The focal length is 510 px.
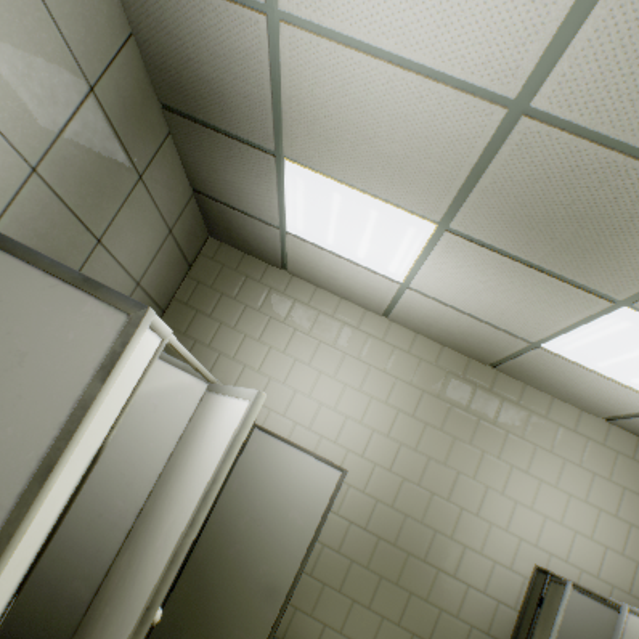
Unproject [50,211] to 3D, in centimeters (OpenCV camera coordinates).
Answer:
(-136, -55, 248)

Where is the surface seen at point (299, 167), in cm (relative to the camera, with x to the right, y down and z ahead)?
(-13, -88, 295)

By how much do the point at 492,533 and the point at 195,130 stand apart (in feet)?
12.4

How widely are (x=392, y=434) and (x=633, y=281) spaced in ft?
7.75

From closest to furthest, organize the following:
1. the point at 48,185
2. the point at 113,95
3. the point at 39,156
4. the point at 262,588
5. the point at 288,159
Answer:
the point at 39,156 → the point at 48,185 → the point at 113,95 → the point at 288,159 → the point at 262,588

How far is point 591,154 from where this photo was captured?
196cm

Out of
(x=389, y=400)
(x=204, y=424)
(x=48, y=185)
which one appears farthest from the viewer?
(x=389, y=400)

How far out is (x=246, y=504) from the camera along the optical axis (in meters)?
3.96

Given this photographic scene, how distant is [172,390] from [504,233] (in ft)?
5.90

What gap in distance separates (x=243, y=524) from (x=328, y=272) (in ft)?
6.83

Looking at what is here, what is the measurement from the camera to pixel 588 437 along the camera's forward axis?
14.8 ft

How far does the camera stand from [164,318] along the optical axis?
15.0 ft

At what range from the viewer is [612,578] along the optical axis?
13.9 feet

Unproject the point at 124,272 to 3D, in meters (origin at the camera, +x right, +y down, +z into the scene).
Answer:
(-1.38, -0.34, 3.52)

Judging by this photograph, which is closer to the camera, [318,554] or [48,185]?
[48,185]

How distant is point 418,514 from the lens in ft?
14.0

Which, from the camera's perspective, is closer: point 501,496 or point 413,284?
point 413,284

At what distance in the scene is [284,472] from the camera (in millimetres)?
3993

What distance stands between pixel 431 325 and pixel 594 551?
2178mm

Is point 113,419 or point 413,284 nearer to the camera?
point 113,419

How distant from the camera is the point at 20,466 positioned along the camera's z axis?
0.99m

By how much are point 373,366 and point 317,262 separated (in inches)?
42.5

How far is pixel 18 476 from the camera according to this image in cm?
98
